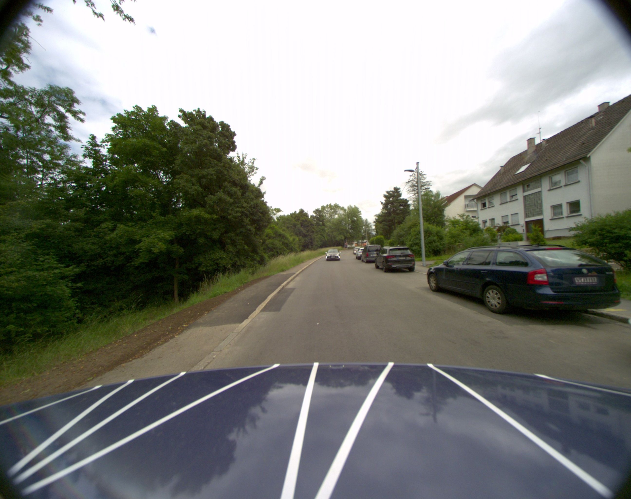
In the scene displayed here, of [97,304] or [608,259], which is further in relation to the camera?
[97,304]

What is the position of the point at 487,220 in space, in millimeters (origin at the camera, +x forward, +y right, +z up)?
(30013, 23103, 4295)

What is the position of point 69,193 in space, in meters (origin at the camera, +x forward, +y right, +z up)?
(12.63, -14.12, 3.32)

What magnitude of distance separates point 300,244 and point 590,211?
111 ft

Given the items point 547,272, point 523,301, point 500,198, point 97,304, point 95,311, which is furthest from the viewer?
point 500,198

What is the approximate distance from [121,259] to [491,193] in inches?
1568

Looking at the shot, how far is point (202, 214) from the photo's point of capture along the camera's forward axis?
12.1 metres

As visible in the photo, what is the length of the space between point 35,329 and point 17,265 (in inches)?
99.8

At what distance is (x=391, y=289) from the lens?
35.4 ft

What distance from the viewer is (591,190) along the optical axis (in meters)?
17.9

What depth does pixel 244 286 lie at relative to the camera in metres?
11.6

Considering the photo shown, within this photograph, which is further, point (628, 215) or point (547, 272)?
point (628, 215)

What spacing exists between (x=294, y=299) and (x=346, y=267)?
16.6 m

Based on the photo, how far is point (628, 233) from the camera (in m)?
6.97

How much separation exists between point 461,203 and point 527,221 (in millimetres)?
16723

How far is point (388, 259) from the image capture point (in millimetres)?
13344

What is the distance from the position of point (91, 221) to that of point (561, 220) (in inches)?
1549

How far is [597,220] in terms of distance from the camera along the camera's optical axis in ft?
58.0

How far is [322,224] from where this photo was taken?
70.9m

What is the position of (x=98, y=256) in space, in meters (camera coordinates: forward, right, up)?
(12.42, -12.25, -0.24)

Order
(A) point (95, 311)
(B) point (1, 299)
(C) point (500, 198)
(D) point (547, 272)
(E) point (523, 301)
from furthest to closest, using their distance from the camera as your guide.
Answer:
(C) point (500, 198)
(A) point (95, 311)
(B) point (1, 299)
(D) point (547, 272)
(E) point (523, 301)

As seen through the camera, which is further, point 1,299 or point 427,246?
point 427,246

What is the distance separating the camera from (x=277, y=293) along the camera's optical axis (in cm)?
839
